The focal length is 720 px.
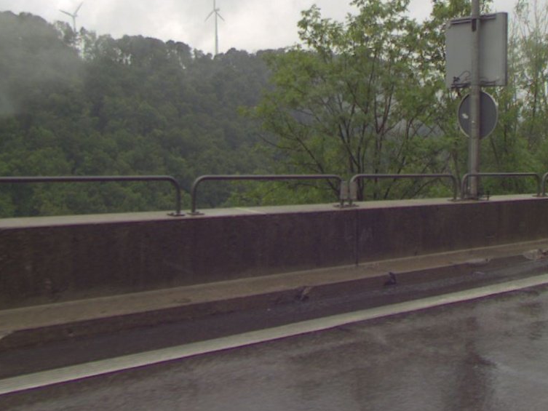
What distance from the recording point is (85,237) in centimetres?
678

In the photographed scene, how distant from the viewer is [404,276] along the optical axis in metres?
8.83

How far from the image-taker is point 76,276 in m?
6.76

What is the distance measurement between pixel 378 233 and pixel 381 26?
419 inches

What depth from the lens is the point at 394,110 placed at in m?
21.5

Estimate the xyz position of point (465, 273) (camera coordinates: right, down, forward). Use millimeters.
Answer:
(2544, 865, 9628)

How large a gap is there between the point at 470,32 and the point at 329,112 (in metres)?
7.39

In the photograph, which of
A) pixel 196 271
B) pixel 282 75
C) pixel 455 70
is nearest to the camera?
pixel 196 271

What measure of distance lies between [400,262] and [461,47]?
416cm

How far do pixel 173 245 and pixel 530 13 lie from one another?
29.0 meters

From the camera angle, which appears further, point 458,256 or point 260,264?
point 458,256

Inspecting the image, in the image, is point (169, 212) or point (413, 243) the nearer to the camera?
point (169, 212)

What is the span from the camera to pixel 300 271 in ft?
28.1

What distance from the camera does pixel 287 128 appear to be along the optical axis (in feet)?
66.4

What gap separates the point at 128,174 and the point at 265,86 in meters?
12.0

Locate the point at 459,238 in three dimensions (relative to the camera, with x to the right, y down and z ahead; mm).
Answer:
(2743, 466, 10686)

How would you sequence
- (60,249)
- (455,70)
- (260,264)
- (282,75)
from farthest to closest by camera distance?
(282,75), (455,70), (260,264), (60,249)

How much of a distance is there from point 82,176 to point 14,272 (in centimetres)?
108

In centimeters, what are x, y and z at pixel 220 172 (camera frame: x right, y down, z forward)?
(-60, -35, 804)

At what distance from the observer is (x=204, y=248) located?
7.67 metres

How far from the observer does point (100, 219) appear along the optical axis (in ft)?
22.8

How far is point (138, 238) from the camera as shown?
7141 millimetres

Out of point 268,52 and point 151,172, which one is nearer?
point 151,172
